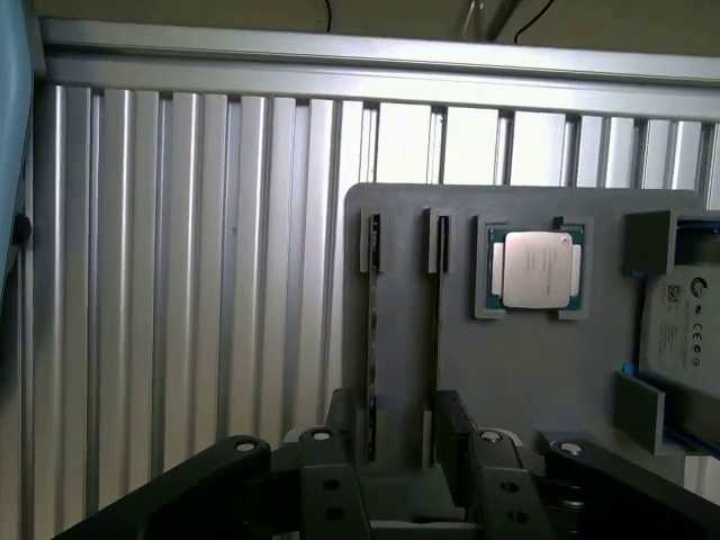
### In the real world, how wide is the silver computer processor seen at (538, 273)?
about 3.9 centimetres

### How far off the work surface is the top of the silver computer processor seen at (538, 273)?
about 2.3 centimetres

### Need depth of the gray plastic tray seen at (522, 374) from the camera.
about 26.0 centimetres

